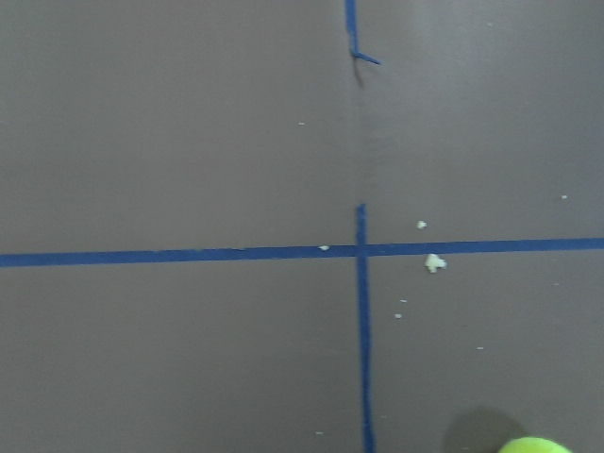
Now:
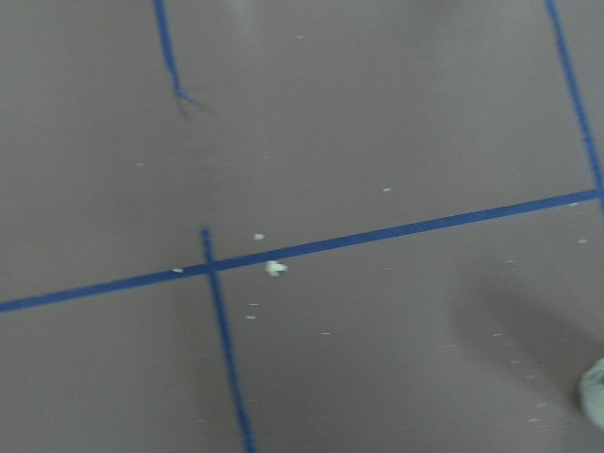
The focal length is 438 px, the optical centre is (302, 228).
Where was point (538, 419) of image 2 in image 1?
out of view
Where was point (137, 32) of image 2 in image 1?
out of view
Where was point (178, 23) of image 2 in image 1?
out of view
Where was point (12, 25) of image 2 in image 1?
out of view
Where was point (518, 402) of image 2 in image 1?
out of view
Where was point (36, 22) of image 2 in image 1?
out of view
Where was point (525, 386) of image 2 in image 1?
out of view
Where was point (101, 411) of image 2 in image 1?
out of view
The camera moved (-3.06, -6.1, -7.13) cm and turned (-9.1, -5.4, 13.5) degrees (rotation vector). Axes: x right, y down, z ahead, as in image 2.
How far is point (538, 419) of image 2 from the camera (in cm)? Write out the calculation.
Same point in image 1: out of view, so can't triangulate
Depth by eye ≈ 42.5 cm
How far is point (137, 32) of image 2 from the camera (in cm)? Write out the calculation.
Same point in image 1: out of view, so can't triangulate
Depth by eye ≈ 43.3 cm
